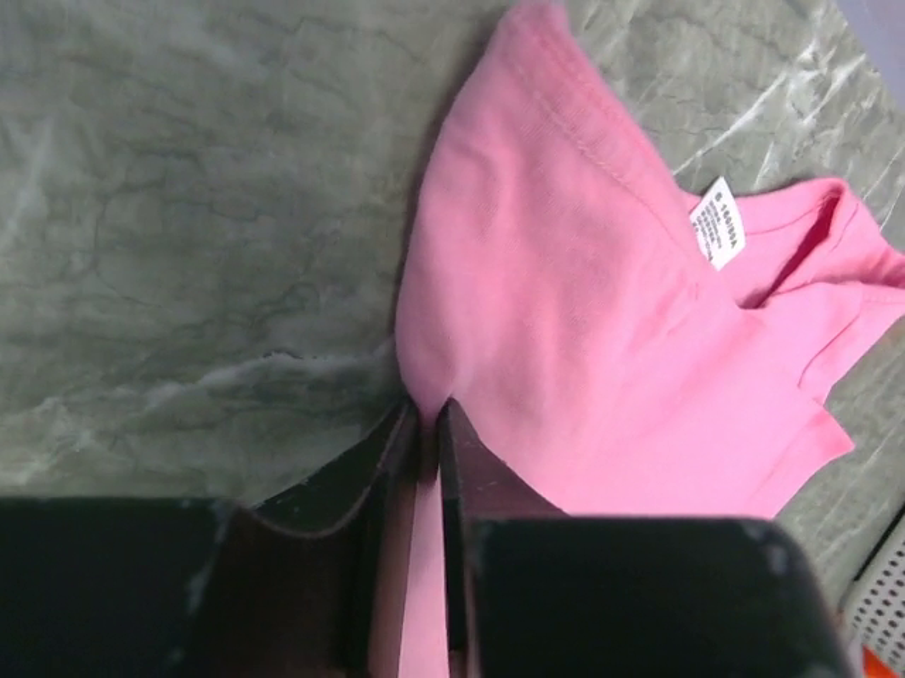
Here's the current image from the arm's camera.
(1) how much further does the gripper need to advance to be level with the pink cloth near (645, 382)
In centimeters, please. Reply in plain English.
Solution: In the pointing direction, the distance still to close between the jaws and the pink cloth near (645, 382) is 3.4 centimeters.
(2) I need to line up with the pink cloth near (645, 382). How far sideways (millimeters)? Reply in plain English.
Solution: The off-center distance of the pink cloth near (645, 382) from the gripper centerline is 75 millimeters to the right.
